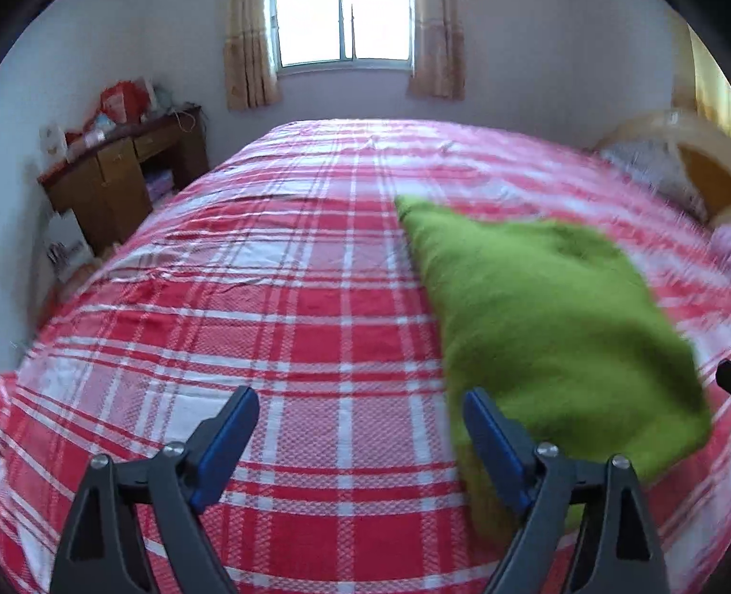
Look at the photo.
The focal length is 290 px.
What distance is the spot at x=166, y=423 from the camera at? -> 13.6 cm
Where in the image can you see the green knit garment? -> x=548, y=320
Depth estimate for the spot at x=483, y=191, please. -> 40.2 cm
Estimate the extra distance from the camera to the red-and-white plaid bed at pixel x=270, y=320 compared with the spot at x=587, y=438. -> 11.8 cm
